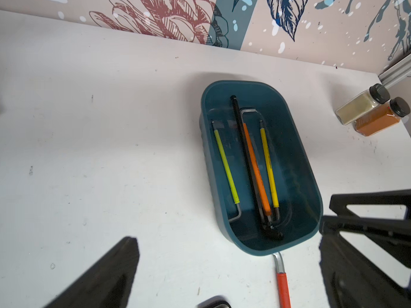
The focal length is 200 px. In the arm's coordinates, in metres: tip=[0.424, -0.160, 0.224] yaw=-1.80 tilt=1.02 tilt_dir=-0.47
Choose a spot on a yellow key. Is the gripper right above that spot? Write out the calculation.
Yellow key: at (268, 166)
Where the gripper would land: (172, 248)
Offset right in the picture: about 0.153 m
Offset up in the picture: about 0.122 m
Picture right, in the arm's axes = (cos(yaw), sin(yaw)) = (cos(-1.80), sin(-1.80)) = (-0.227, -0.974)
Picture up, in the arm's axes = (-sin(yaw), cos(yaw)) = (0.974, -0.227)
Move = offset right * picture right + offset up * picture up = 0.153 * (-0.227, -0.974) + 0.122 * (0.974, -0.227) = (0.084, -0.177) m
Goal = tip + move = (0.424, -0.160) + (0.084, -0.177) = (0.508, -0.337) m
Length of the move = sqrt(0.084^2 + (-0.177)^2) = 0.196 m
Lined up (within 0.02 m)? 0.196 >= 0.02, so no
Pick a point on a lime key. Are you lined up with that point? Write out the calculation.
Lime key: at (225, 166)
Where the gripper would land: (172, 248)
Offset right in the picture: about 0.071 m
Offset up in the picture: about 0.113 m
Picture right, in the arm's axes = (cos(yaw), sin(yaw)) = (cos(-1.80), sin(-1.80)) = (-0.227, -0.974)
Picture up, in the arm's axes = (-sin(yaw), cos(yaw)) = (0.974, -0.227)
Move = offset right * picture right + offset up * picture up = 0.071 * (-0.227, -0.974) + 0.113 * (0.974, -0.227) = (0.094, -0.095) m
Goal = tip + move = (0.424, -0.160) + (0.094, -0.095) = (0.518, -0.255) m
Length of the move = sqrt(0.094^2 + (-0.095)^2) = 0.134 m
Lined up (within 0.02 m)? 0.134 >= 0.02, so no
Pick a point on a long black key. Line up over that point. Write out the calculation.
Long black key: at (245, 148)
Where the gripper would land: (172, 248)
Offset right in the picture: about 0.100 m
Offset up in the picture: about 0.140 m
Picture right, in the arm's axes = (cos(yaw), sin(yaw)) = (cos(-1.80), sin(-1.80)) = (-0.227, -0.974)
Picture up, in the arm's axes = (-sin(yaw), cos(yaw)) = (0.974, -0.227)
Move = offset right * picture right + offset up * picture up = 0.100 * (-0.227, -0.974) + 0.140 * (0.974, -0.227) = (0.114, -0.129) m
Goal = tip + move = (0.424, -0.160) + (0.114, -0.129) = (0.538, -0.289) m
Length of the move = sqrt(0.114^2 + (-0.129)^2) = 0.172 m
Lined up before the move (within 0.02 m)? 0.172 >= 0.02, so no
